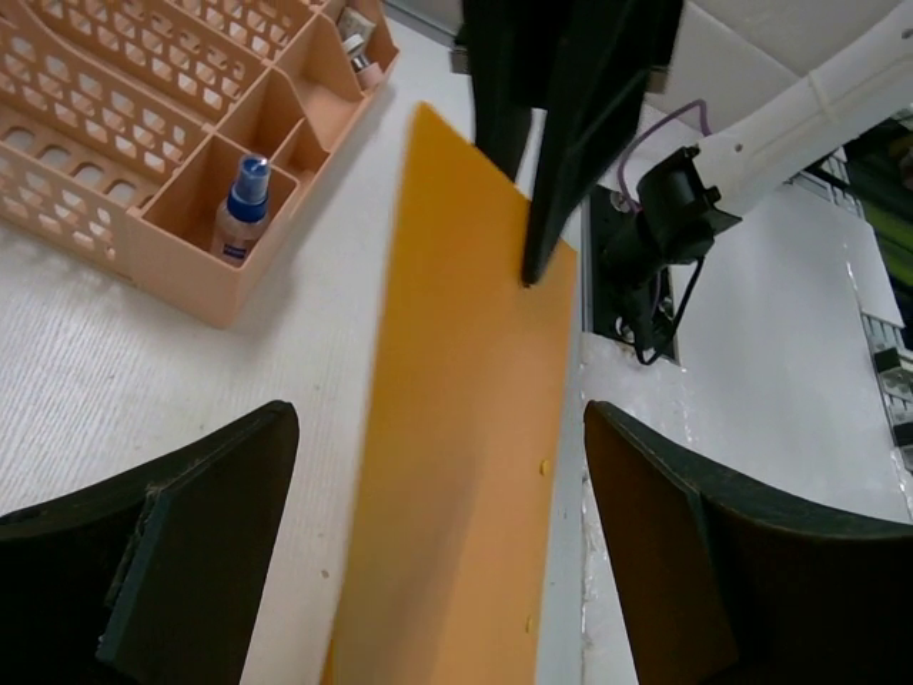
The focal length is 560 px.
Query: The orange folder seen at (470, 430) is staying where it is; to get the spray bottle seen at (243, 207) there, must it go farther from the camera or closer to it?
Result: closer
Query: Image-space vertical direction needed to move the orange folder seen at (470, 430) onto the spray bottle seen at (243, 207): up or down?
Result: up
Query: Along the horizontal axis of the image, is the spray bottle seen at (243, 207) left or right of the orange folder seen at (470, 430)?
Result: left
